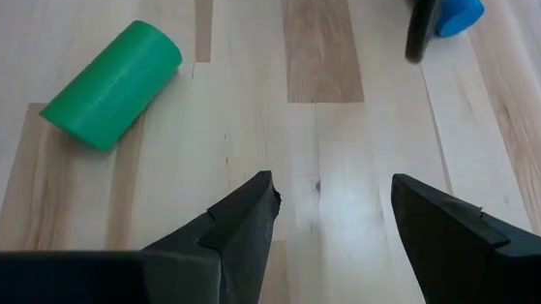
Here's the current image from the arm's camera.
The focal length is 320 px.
How far must you still advance to be level with the green cylinder? Answer in a sentence.
=> I'd say 1.5 inches.
am i left of the green cylinder
Return a boolean.
=> False
